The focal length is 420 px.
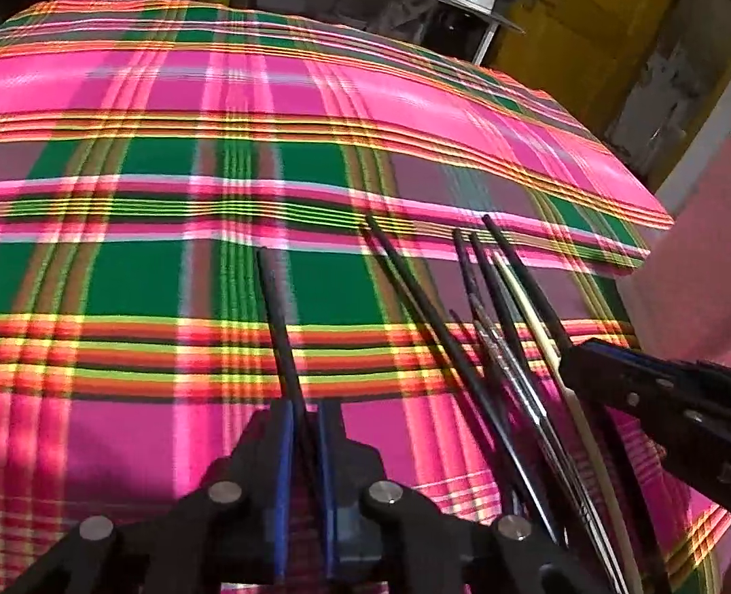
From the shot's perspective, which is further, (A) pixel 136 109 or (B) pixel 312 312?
(A) pixel 136 109

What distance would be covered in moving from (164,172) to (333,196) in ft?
0.268

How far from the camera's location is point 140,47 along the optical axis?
10.04 inches

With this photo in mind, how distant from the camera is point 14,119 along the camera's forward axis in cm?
16.0

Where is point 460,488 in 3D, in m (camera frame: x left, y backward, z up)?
(-0.035, -0.131, -0.065)

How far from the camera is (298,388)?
132mm

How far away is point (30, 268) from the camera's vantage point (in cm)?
11.9

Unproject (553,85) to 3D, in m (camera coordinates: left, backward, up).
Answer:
(-0.813, -1.457, 0.864)

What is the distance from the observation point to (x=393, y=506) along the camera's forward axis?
7.7cm

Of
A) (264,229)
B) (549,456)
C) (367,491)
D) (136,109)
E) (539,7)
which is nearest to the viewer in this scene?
(367,491)

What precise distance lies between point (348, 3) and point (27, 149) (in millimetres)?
1444

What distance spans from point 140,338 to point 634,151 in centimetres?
410.9

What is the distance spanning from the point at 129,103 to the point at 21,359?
0.169 metres

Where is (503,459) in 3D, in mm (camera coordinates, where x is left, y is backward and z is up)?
(-53, -142, -59)

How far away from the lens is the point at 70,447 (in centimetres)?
9.3

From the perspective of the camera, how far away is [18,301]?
0.358ft

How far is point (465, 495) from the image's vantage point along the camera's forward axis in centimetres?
13.0

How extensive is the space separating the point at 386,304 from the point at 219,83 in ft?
0.614

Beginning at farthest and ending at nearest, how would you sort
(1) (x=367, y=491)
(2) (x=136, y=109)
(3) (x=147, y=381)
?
(2) (x=136, y=109) > (3) (x=147, y=381) > (1) (x=367, y=491)

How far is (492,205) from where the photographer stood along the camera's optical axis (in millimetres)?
245

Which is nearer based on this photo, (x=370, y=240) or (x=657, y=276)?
(x=370, y=240)

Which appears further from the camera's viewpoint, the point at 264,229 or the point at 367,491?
the point at 264,229

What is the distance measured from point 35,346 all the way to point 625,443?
0.252 meters
